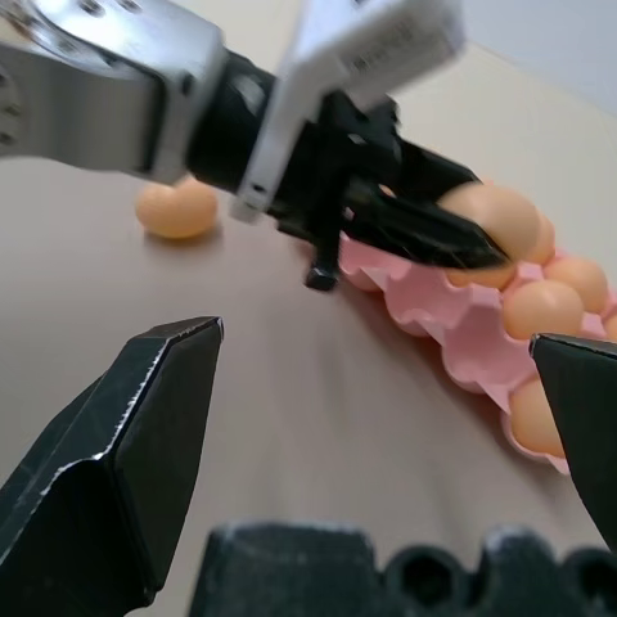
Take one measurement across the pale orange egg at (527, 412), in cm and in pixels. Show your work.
True span ≈ 3.1 cm
Opposite edges: (520, 389), (541, 452)
Span in pixels = √((541 − 520)² + (452 − 389)²) = 66 px
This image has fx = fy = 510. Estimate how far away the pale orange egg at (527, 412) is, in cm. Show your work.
Distance = focal length × true span ÷ span in pixels = 510 × 3.1 ÷ 66 = 24.0 cm
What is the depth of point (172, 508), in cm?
7.3
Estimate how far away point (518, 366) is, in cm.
25.3
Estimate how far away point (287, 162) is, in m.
0.189
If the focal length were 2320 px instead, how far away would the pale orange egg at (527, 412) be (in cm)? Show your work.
Distance = focal length × true span ÷ span in pixels = 2320 × 3.1 ÷ 66 = 109.0 cm
